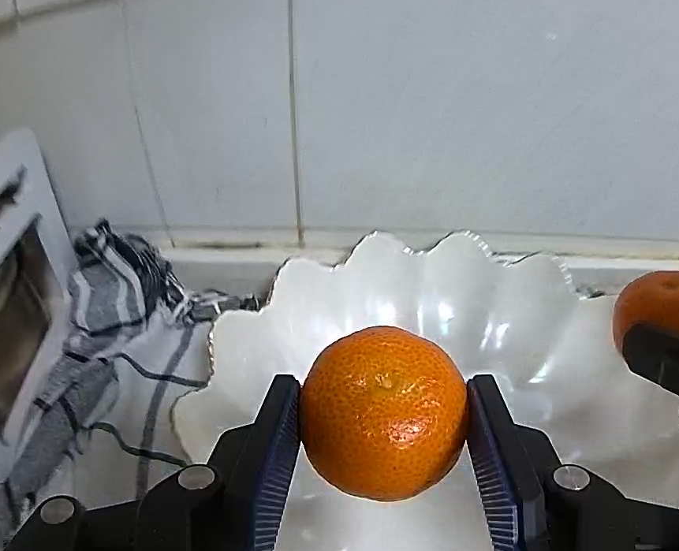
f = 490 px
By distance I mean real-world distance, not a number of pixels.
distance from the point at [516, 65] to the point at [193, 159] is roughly 22.4 cm
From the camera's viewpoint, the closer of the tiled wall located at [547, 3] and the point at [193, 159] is the tiled wall located at [547, 3].
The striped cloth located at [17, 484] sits 22.6 cm from the camera.
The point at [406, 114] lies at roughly 29.5 cm from the camera.
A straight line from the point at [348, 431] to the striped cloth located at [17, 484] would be 25.3 cm long.
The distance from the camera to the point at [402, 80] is 27.9 cm.
